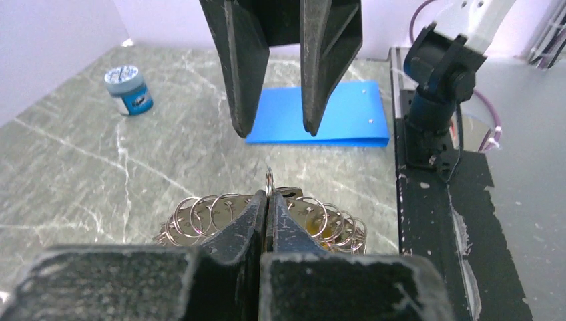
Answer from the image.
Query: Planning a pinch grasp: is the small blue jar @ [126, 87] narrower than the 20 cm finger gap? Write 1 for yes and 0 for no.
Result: 1
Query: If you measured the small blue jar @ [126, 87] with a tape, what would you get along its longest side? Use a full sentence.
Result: The maximum extent of the small blue jar @ [126, 87] is roughly 8.9 cm.
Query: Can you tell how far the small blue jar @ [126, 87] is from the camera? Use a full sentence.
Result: The range from the camera to the small blue jar @ [126, 87] is 50.0 cm.
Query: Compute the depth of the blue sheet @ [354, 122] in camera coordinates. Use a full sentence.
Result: The range from the camera to the blue sheet @ [354, 122] is 46.7 cm.
